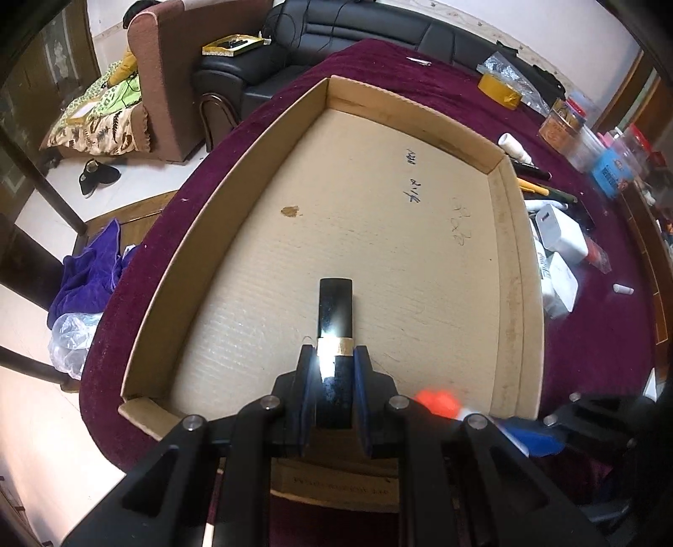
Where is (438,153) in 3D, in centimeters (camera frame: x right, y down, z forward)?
(10.8, -13.5, 22.9)

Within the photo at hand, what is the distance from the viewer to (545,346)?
16.3cm

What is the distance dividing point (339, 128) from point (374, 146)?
0.133ft

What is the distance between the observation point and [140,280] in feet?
0.44

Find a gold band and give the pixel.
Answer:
[336,346]

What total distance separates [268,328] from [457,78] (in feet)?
2.11

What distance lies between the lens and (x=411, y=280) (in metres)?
0.16

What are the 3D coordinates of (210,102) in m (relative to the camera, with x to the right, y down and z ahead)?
(-0.590, -0.860, 0.908)

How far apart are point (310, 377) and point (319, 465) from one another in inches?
2.27

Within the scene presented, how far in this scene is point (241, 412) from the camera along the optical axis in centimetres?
7.3

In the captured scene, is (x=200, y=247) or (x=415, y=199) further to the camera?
(x=415, y=199)

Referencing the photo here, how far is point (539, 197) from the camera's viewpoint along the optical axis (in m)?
0.24

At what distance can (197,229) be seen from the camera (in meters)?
0.12

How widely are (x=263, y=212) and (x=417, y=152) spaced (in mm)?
162

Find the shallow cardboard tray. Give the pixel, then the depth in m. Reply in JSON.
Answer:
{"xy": [236, 177], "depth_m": 0.134}

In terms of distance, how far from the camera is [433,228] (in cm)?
18.2

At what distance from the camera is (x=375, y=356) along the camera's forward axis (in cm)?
13.7

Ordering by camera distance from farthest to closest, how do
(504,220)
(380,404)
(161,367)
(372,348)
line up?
(504,220)
(372,348)
(161,367)
(380,404)

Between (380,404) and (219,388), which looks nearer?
(380,404)
